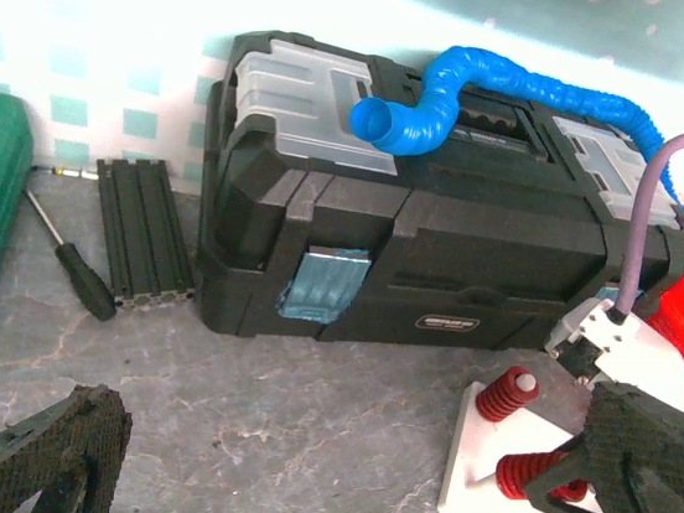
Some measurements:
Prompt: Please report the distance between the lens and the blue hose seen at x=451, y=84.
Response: About 34.4 centimetres

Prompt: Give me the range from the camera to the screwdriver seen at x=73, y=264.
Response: About 38.8 centimetres

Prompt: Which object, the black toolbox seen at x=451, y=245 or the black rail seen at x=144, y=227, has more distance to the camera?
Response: The black rail

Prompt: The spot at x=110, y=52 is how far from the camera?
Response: About 41.7 centimetres

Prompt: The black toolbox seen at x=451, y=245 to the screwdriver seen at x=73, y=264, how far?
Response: About 29.4 centimetres

